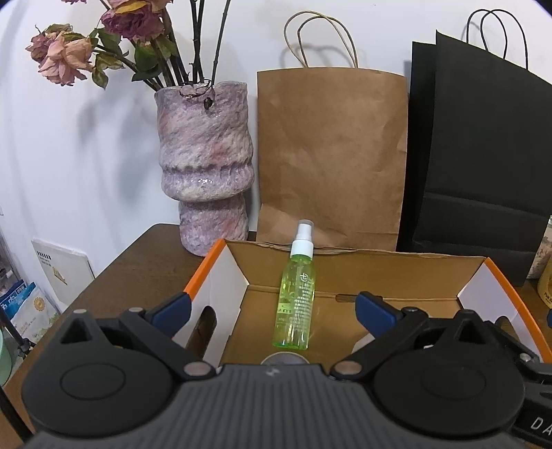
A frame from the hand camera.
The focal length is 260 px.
Range to the surface at (242, 274)?
It's 29.8 cm away.

Quick one: depth of the green spray bottle at (296, 296)?
About 22.7 cm.

Which is nearer in depth, the surface at (195, 55) or the surface at (350, 45)?
The surface at (195, 55) is closer to the camera.

The surface at (192, 50) — depth?
Maybe 33.0 cm.

Say whether the surface at (299, 277) is located less than 55 cm from the camera that shot this. (yes/no)
Yes.

Say how far the surface at (299, 277) is from the green spray bottle at (296, 296).
1.9 cm or so.

Can you measure the surface at (443, 102) to the surface at (242, 274)?
My estimate is 31.1 cm.

What's the spatial distance between the surface at (350, 45) and the surface at (451, 112)?
Around 17.7 cm.

